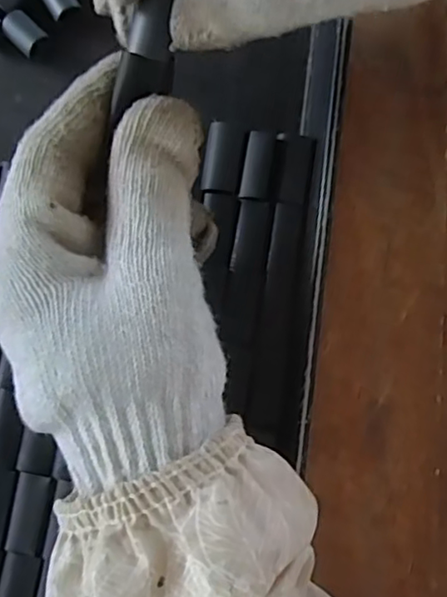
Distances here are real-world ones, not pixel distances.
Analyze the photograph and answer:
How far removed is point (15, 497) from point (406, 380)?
0.174 meters

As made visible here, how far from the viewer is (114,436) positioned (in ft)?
0.553

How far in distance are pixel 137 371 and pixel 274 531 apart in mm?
56

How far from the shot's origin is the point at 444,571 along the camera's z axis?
0.881 feet

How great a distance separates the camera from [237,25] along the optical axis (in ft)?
0.603

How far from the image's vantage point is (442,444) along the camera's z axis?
0.273 meters

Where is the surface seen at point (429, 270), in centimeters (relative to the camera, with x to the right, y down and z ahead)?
(9.4, -1.3, 28.2)

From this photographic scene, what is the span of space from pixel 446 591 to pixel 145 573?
17.1 centimetres

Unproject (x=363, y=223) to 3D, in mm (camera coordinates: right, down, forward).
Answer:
(64, -34, 282)

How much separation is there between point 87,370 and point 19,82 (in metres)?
0.181

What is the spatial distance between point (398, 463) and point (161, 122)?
0.578 feet

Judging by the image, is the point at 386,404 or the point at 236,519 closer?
the point at 236,519

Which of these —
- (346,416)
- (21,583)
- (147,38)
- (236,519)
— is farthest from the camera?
(346,416)

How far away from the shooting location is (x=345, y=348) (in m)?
0.275

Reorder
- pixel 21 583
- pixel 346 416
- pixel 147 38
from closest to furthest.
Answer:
pixel 147 38
pixel 21 583
pixel 346 416

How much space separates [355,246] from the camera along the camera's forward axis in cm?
28.1

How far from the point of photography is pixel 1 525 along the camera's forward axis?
9.68 inches

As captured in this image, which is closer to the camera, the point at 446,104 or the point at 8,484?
the point at 8,484

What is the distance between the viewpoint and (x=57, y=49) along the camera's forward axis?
0.288m

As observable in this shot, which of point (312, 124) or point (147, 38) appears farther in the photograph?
point (312, 124)

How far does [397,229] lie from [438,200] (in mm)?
25

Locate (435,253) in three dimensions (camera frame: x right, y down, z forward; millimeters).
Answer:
(97, -20, 284)

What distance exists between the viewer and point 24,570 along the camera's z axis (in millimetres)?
243
